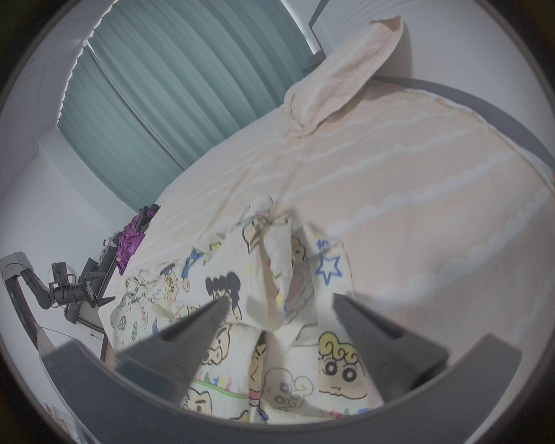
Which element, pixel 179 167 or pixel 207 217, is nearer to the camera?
pixel 207 217

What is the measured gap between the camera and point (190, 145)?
1.375 m

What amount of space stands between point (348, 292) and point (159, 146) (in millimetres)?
2075

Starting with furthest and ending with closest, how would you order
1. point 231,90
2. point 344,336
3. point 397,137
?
point 231,90 > point 397,137 > point 344,336

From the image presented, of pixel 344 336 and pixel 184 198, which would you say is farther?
pixel 184 198

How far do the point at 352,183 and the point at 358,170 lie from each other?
0.026 m

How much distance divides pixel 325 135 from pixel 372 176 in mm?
173

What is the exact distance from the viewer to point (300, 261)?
0.130 m

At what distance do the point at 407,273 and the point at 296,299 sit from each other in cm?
9.0

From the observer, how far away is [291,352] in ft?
0.296

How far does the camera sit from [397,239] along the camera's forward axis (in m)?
0.102

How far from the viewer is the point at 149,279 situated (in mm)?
282

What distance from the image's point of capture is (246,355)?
89 mm

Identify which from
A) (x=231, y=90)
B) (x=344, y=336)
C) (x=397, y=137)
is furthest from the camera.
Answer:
(x=231, y=90)

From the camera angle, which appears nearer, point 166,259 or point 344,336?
point 344,336

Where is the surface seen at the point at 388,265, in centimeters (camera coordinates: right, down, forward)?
(8.5, 3.3, 9.5)

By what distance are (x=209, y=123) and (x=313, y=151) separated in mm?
1487

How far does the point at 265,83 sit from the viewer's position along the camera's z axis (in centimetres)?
102.4

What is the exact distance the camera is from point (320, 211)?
164 mm

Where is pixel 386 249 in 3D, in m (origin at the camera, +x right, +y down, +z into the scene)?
(0.088, 0.022, 0.103)

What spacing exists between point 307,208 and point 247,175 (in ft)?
0.637

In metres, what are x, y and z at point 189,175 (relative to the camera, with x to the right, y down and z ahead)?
(-0.583, -0.308, 0.883)

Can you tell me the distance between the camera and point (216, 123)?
123.9 centimetres
